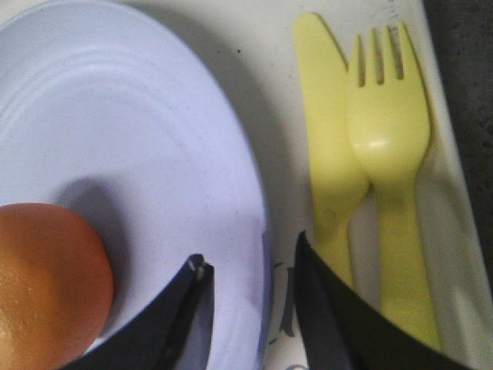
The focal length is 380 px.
Q1. If I flick the orange at 55,270 sideways toward whichever left-or-right border of the image is farthest, does it go left or right?
(a) left
(b) right
A1. (b)

Q2. Gripper's leading side when heading for the orange at 55,270, camera view: left or right?
(a) left
(b) right
A2. (a)

